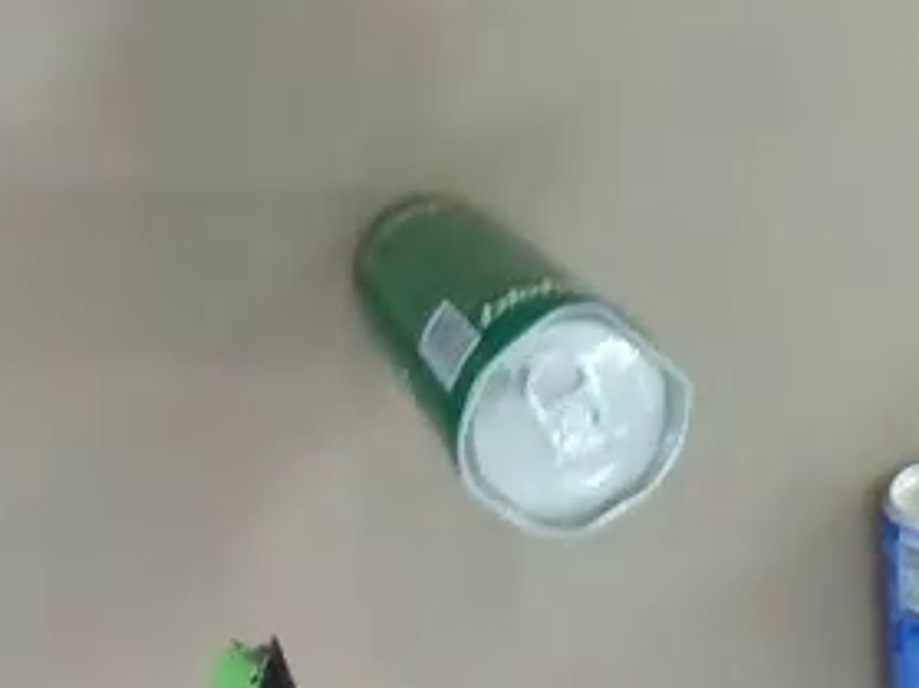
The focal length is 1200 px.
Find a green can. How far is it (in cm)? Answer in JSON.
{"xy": [555, 403], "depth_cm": 25.1}
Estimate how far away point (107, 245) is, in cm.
33.6
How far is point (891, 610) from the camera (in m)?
0.458
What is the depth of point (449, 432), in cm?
25.4
